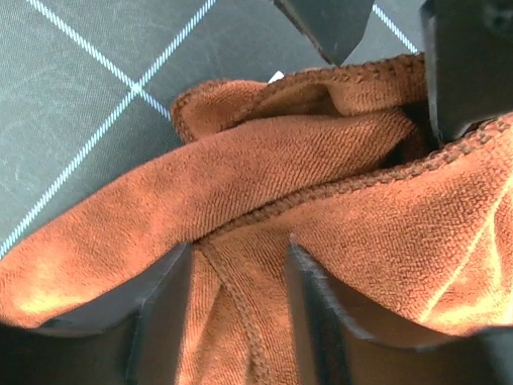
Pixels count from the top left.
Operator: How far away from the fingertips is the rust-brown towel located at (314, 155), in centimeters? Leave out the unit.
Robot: 4.9
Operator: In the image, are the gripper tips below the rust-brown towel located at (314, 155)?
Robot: yes
